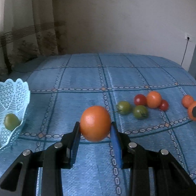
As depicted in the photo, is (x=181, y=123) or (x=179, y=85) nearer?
(x=181, y=123)

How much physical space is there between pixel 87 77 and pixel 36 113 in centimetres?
17.7

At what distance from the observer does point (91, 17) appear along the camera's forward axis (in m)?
0.850

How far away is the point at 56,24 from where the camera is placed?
0.807 m

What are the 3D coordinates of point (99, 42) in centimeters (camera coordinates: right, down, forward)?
(2.3, -58.5, 103.1)

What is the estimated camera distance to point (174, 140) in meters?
0.163

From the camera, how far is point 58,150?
0.232 feet

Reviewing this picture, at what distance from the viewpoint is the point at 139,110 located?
0.196 metres

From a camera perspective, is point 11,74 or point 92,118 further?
point 11,74

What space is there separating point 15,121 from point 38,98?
9.2cm

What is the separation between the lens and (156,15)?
2.590 feet

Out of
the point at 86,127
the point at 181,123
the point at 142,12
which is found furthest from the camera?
the point at 142,12

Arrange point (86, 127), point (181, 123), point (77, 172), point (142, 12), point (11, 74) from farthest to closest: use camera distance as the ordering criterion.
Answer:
1. point (142, 12)
2. point (11, 74)
3. point (181, 123)
4. point (77, 172)
5. point (86, 127)

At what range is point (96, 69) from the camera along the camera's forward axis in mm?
347

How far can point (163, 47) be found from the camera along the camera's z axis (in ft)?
3.369

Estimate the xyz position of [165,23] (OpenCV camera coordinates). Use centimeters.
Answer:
(79.1, -85.5, 83.0)

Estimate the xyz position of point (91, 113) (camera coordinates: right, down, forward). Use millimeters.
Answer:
(-7, 15, 110)

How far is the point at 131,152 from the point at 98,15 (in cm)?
115.4

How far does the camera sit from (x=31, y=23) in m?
0.383

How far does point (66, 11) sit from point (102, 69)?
938 mm

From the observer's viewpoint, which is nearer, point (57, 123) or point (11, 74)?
point (57, 123)

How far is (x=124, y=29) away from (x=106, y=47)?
0.918 feet

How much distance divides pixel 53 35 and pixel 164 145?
0.838 metres
